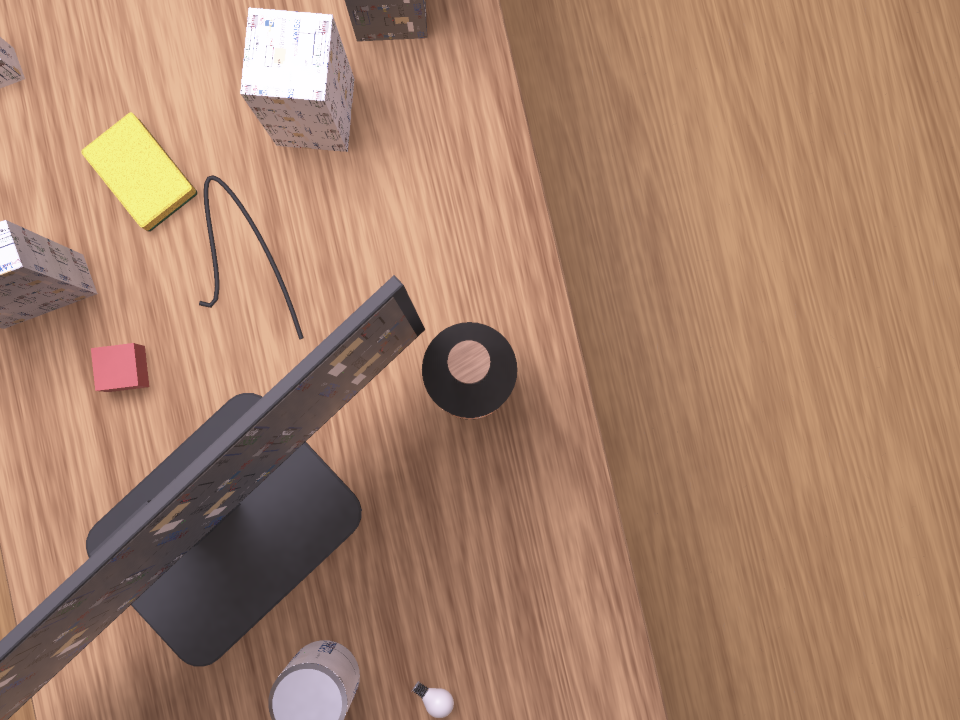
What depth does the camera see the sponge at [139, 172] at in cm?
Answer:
Close to 115.7 cm.
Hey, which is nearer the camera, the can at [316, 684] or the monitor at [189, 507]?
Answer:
The monitor is closer to the camera.
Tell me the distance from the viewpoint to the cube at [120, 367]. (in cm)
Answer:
About 113.6 cm from the camera.
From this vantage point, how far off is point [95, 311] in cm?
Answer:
117.8 cm or so.
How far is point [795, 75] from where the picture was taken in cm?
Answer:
Looks like 184.4 cm.
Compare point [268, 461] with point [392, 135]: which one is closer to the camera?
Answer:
Point [268, 461] is nearer the lens.
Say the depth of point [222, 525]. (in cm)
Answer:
I'd say 115.8 cm.
